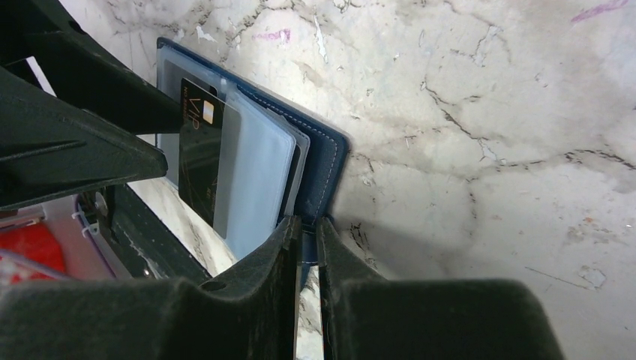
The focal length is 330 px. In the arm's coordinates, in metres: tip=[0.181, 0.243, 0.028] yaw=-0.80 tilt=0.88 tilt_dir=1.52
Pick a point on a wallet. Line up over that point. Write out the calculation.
Wallet: pixel (277, 153)
Spot straight below the gripper: (330, 213)
Error right in the image ≈ -0.020 m
Error up in the image ≈ 0.029 m
Image right, in the arm's axes = (cos(yaw), sin(yaw)) = (cos(-0.80), sin(-0.80)) = (0.697, -0.717)
Image up, in the arm's axes = (-sin(yaw), cos(yaw)) = (0.717, 0.697)
Move = error right · image right + error up · image up = -0.020 · (0.697, -0.717) + 0.029 · (0.717, 0.697) = (0.007, 0.035) m
Target = tip + move = (0.181, 0.243) + (0.007, 0.035) = (0.188, 0.278) m
Length of the move = √(0.007² + 0.035²) = 0.036 m
Lined up already (within 0.02 m)? 0.036 ≥ 0.02, so no
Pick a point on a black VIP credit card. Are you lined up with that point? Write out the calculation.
Black VIP credit card: pixel (202, 105)
Spot straight below the gripper: (330, 213)
Error right in the image ≈ -0.083 m
Error up in the image ≈ 0.050 m
Image right, in the arm's axes = (cos(yaw), sin(yaw)) = (cos(-0.80), sin(-0.80)) = (0.697, -0.717)
Image up, in the arm's axes = (-sin(yaw), cos(yaw)) = (0.717, 0.697)
Move = error right · image right + error up · image up = -0.083 · (0.697, -0.717) + 0.050 · (0.717, 0.697) = (-0.022, 0.094) m
Target = tip + move = (0.181, 0.243) + (-0.022, 0.094) = (0.159, 0.337) m
Length of the move = √((-0.022)² + 0.094²) = 0.097 m
Lined up (within 0.02 m)? 0.097 ≥ 0.02, so no
